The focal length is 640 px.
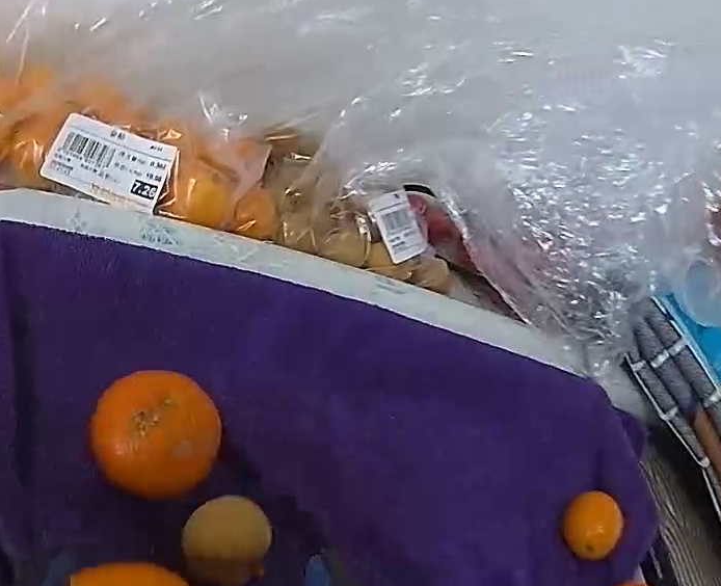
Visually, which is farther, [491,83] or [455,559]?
[491,83]

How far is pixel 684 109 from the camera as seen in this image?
12.95 inches

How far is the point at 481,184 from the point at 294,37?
133mm

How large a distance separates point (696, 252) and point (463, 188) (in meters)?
0.146

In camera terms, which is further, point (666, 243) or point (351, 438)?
point (666, 243)

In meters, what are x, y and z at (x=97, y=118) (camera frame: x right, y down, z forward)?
(-0.121, -0.088, 0.283)

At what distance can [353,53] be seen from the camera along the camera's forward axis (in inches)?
13.61

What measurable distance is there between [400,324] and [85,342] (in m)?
0.136

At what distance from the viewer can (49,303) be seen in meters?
0.200

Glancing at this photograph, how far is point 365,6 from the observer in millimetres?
340

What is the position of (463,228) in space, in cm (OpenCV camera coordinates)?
(5.7, -3.6, 34.4)

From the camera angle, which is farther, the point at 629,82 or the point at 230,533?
the point at 629,82

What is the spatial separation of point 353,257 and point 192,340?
11.7 cm

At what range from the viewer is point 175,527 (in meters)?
0.185

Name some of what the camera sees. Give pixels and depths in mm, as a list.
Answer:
- purple towel (405,407): 284 mm
- brownish fruit (225,539): 172 mm

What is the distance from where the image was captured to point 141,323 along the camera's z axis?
0.220m

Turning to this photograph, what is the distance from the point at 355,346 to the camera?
0.888 ft

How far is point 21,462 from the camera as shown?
0.163 metres
